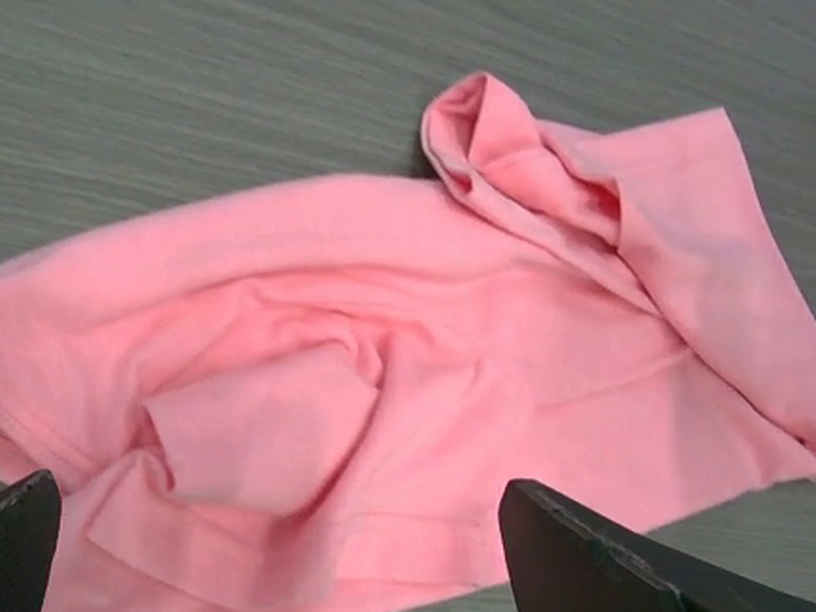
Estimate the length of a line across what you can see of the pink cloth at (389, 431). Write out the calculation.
Real size ≈ 16.2 cm
Endpoints: (288, 185), (457, 594)
Apparent size = √((457 − 288)² + (594 − 185)²) = 443 px
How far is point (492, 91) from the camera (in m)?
0.32
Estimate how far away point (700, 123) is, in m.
0.37
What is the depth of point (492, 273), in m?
0.30
